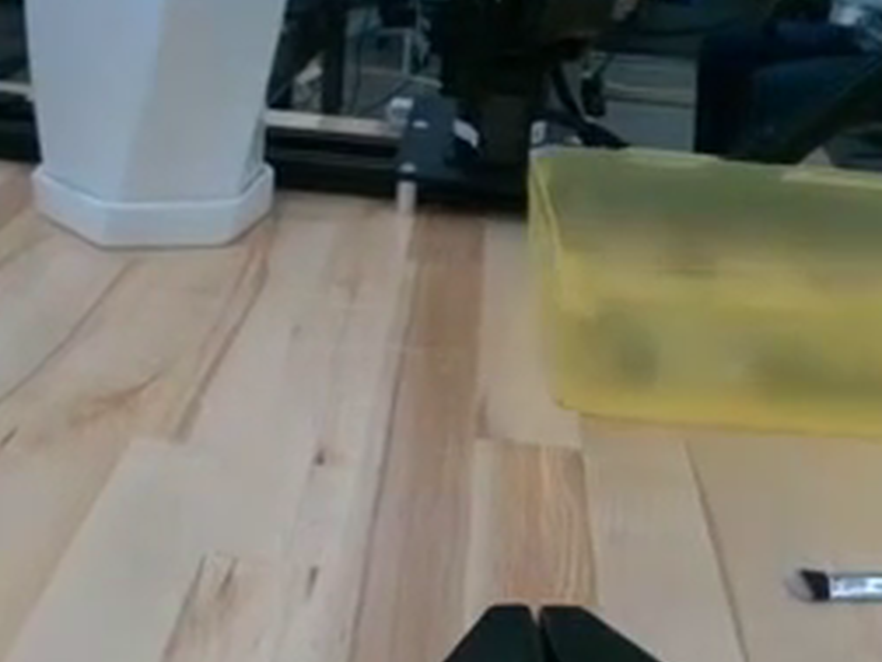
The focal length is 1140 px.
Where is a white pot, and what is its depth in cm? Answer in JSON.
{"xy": [145, 47], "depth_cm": 54.9}
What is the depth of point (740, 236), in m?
0.642
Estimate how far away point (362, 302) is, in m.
0.571
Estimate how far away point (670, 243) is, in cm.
64.3
